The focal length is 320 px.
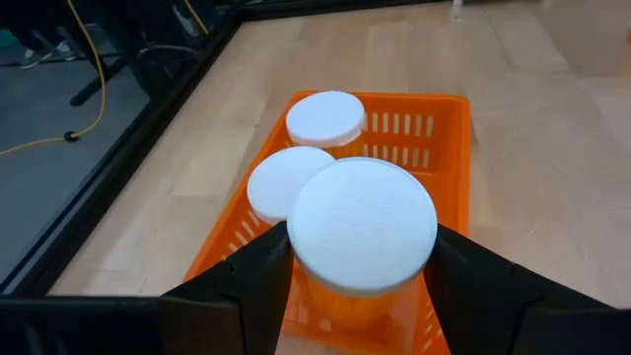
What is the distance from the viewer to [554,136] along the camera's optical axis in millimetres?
233

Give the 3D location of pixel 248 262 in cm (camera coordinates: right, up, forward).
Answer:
(-1.6, -1.9, 7.3)

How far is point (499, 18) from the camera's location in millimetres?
366

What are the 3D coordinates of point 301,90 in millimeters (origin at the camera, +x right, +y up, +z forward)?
(-18, 93, 330)

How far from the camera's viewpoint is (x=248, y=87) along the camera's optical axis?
349 mm

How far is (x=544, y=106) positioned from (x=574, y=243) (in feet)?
0.42

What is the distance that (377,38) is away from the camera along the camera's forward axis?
0.38 meters

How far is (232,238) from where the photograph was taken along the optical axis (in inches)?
6.38

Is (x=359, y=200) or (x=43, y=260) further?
(x=43, y=260)

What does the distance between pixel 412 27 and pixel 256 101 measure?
21.3cm

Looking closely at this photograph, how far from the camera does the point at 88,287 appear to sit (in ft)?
0.68

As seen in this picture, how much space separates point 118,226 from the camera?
239 millimetres

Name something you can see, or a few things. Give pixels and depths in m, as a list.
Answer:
- round white cap [362, 226]: 0.100 m
- low-walled bright-orange plastic basket [449, 148]: 0.196 m

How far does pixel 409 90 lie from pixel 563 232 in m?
0.17

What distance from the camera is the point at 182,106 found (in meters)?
0.34

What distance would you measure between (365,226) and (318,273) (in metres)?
0.02

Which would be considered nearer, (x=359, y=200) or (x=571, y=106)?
(x=359, y=200)

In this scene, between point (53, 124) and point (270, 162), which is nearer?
point (270, 162)
